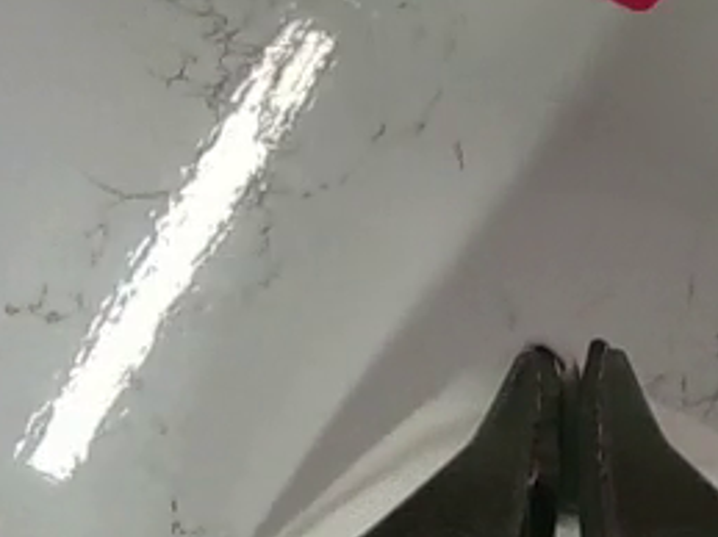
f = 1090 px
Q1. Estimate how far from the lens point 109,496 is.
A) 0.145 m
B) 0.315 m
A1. B

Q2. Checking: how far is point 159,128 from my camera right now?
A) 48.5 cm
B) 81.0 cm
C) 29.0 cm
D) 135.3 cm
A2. C

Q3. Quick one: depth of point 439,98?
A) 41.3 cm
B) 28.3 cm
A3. B

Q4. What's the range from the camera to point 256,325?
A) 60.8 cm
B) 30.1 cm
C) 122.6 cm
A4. B

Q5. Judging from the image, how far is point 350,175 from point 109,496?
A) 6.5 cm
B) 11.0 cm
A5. B

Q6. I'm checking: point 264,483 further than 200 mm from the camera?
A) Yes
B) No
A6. A

